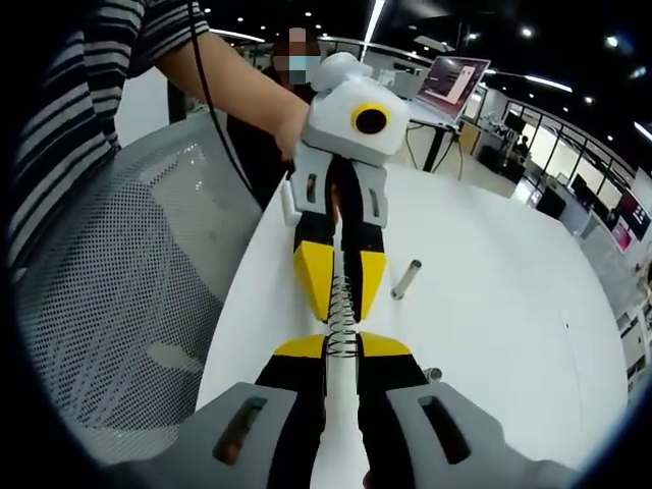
> Is it point [241, 320] or point [415, 65] that's farther from the camera?
point [415, 65]
> Where in the image can you see a spring? Don't guess: give "absent" if it isn't shown.
[343, 300]
> Tell me the distance from the viewpoint to point [277, 214]. Use centimeters.
32.5 centimeters
